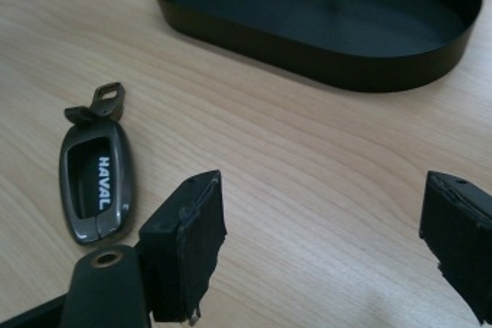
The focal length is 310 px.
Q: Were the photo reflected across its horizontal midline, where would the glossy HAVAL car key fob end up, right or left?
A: left
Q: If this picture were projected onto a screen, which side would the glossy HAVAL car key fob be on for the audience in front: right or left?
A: left
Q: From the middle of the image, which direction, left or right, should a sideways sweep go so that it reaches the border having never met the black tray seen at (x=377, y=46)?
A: left
